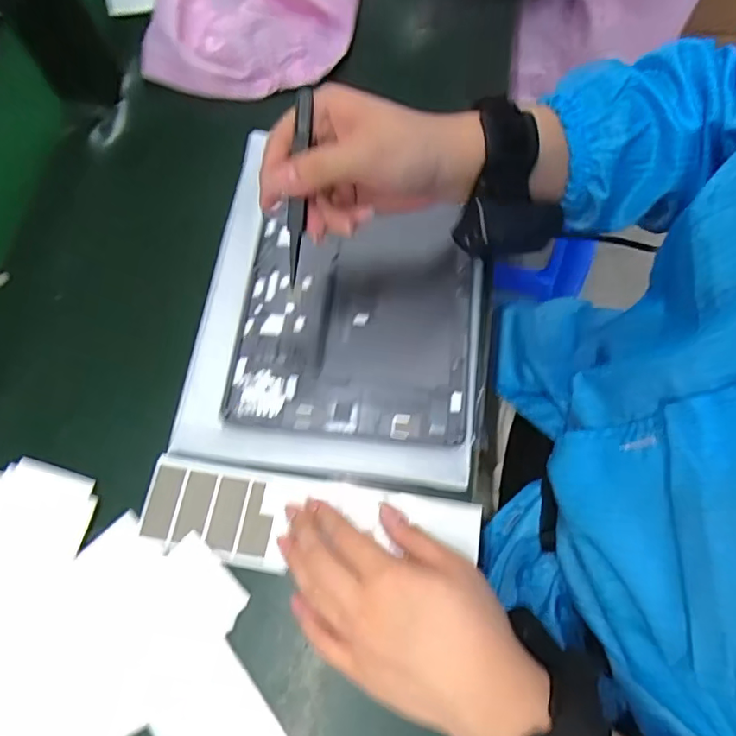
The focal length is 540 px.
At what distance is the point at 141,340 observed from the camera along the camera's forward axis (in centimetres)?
43.3

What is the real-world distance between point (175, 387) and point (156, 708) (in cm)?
21.7

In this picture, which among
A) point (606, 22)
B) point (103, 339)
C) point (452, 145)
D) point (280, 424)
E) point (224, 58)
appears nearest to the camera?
point (452, 145)

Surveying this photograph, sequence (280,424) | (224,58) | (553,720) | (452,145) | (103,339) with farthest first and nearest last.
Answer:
(224,58), (103,339), (280,424), (452,145), (553,720)

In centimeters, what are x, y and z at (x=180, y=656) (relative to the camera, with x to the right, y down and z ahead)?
(-11.4, 17.5, 32.9)

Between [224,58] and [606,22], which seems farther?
[606,22]

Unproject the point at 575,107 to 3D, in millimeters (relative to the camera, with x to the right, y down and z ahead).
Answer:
(132, -165, 344)

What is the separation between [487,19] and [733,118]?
1.191 ft

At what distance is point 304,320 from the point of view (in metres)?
0.401

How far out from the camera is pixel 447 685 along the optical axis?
273 millimetres

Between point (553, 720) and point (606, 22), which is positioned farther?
point (606, 22)

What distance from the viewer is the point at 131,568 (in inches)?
13.60

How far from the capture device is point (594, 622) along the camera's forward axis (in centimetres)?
34.0

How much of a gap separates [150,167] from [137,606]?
14.28 inches

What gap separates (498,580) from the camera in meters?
0.441

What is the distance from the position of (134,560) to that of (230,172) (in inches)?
13.14

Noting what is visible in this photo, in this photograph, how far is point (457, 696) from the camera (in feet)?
0.891

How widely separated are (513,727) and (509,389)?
31.0cm

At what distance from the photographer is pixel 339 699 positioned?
1.041 feet

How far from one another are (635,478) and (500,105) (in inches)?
9.12

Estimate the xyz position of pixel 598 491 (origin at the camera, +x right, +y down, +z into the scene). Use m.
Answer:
(0.135, 0.073, 0.318)

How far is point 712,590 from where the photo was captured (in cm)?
22.7

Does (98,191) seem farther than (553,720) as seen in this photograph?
Yes
